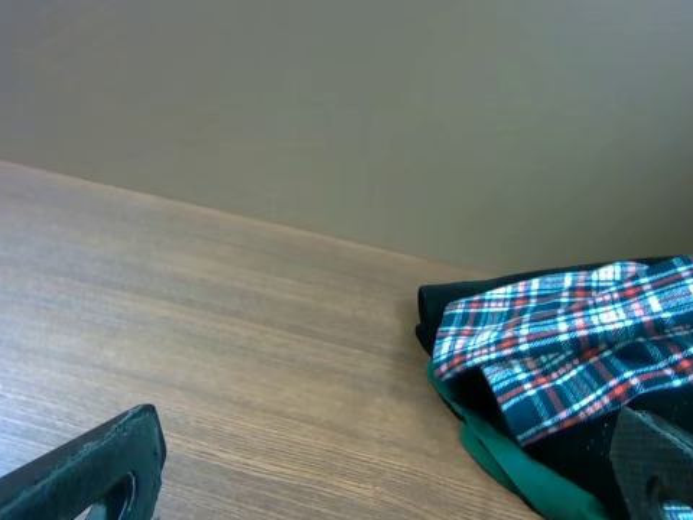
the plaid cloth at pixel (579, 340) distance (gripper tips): 26cm
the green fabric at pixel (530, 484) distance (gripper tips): 25cm
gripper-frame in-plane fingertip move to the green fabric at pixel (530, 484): right 8cm, down 19cm
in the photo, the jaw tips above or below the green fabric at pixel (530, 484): above
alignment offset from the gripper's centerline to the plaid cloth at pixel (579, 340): right 12cm, down 11cm
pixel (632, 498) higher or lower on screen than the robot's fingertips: lower
